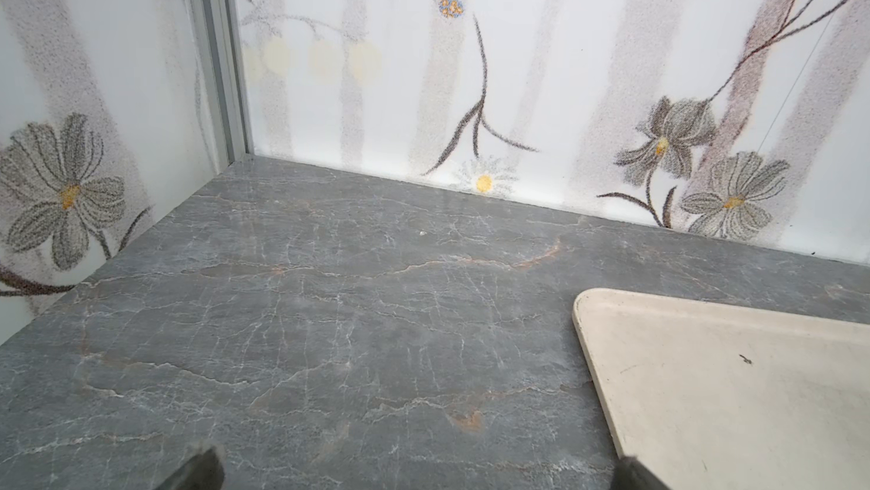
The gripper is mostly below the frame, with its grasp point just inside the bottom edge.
- How big is the gap between the gripper tips and the beige tray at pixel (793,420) (centimetres)?
= 27.4
